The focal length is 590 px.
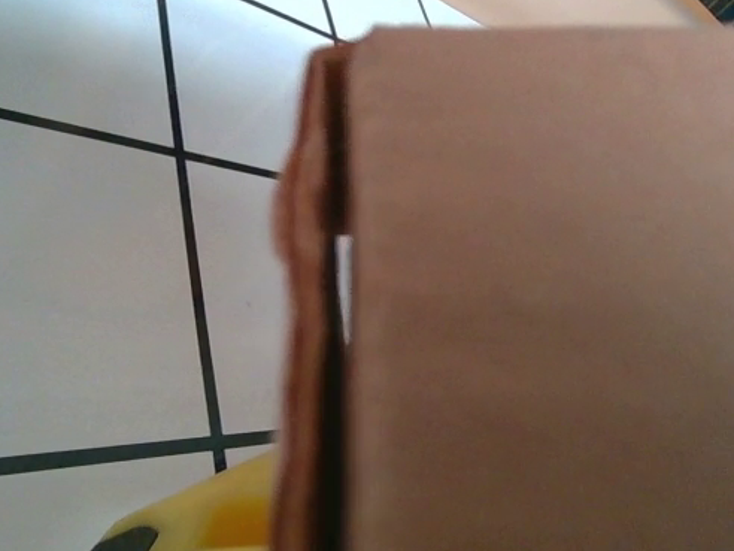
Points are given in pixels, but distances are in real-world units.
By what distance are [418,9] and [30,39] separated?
0.914 feet

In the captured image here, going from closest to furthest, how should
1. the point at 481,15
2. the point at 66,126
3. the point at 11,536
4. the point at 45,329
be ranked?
the point at 11,536 < the point at 45,329 < the point at 66,126 < the point at 481,15

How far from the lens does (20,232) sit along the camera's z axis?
156mm

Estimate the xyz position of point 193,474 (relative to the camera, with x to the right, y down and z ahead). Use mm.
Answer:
(-47, 54, 160)

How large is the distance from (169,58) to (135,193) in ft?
0.221

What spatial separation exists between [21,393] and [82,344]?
20 mm

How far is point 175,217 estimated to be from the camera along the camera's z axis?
19.2 cm

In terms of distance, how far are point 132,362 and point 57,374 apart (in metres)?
0.020

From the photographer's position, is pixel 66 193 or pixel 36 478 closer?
pixel 36 478

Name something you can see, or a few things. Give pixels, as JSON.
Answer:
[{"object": "raised panel", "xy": [572, 338]}]

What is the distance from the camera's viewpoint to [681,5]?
551 mm

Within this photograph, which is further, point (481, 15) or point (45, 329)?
point (481, 15)

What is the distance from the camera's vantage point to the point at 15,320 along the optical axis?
0.479ft

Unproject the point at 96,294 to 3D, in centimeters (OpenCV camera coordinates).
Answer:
(-7.6, 0.5, 16.3)

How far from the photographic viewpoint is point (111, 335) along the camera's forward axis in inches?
6.34

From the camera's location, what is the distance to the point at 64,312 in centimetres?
15.5

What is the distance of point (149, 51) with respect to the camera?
0.215m

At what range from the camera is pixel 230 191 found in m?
0.213
